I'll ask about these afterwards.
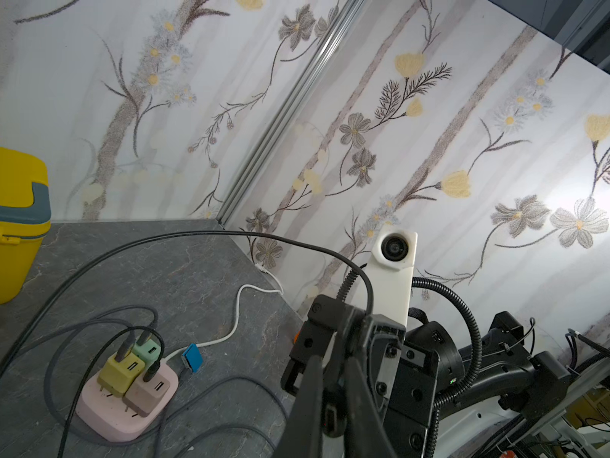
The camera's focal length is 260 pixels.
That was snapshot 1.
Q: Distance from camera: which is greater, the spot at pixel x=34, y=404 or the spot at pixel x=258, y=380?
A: spot at pixel x=258, y=380
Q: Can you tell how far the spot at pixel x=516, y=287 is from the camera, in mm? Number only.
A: 618
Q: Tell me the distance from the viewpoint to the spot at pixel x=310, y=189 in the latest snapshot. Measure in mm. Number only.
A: 864
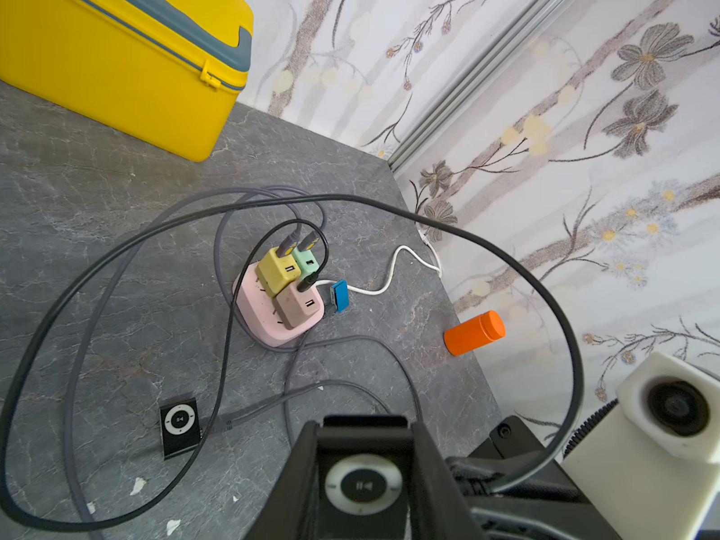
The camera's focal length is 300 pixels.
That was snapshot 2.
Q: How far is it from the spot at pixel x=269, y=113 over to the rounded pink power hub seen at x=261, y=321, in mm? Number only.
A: 454
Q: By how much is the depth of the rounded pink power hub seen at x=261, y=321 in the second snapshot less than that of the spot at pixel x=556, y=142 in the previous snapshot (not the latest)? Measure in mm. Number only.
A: 221
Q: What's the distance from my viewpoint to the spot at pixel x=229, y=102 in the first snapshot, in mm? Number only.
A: 716
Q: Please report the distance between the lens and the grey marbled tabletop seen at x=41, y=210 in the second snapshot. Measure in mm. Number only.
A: 278
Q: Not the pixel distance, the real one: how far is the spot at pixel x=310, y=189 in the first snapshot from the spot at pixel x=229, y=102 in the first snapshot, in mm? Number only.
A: 334
